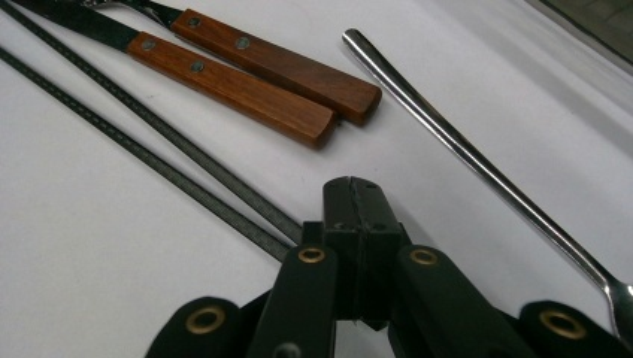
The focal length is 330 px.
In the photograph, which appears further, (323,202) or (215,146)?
(215,146)

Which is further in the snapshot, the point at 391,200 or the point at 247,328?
the point at 391,200

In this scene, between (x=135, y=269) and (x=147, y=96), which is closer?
(x=135, y=269)

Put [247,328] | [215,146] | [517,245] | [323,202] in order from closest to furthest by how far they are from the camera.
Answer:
1. [247,328]
2. [323,202]
3. [517,245]
4. [215,146]

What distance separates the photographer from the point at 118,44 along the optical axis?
14.5cm

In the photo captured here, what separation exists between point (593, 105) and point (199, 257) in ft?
0.517

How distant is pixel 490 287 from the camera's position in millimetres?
103

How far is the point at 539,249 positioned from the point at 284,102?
10.1 centimetres

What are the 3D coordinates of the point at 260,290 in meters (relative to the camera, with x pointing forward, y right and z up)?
(0.108, -0.019, -0.037)

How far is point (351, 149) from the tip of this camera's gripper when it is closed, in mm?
22

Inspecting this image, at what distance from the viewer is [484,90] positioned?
0.423 feet

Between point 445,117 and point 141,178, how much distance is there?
12.1 centimetres

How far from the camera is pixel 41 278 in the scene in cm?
11.4

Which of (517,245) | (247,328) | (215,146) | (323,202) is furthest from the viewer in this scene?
(215,146)

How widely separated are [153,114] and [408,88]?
0.106m

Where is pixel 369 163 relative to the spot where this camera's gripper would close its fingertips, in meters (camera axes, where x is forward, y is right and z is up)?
(0.009, 0.011, 0.012)

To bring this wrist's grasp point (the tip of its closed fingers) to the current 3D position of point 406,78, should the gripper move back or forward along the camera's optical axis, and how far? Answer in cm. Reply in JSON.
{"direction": "forward", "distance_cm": 2.1}

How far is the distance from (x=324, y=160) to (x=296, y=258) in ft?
0.204

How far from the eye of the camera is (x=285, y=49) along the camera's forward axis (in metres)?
0.130

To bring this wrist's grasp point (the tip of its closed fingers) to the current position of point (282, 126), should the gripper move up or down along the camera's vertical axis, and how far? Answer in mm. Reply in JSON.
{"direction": "up", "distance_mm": 26}

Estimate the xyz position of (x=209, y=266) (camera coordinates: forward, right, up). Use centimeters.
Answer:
(11.2, -3.7, -3.0)

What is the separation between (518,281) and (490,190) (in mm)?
31

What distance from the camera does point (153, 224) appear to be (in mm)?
119

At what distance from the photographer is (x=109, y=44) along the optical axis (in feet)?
0.476

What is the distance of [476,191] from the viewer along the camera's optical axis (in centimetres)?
11.4

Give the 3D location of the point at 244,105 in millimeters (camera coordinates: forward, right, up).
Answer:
(123, -27, 28)

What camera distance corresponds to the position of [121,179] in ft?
0.414
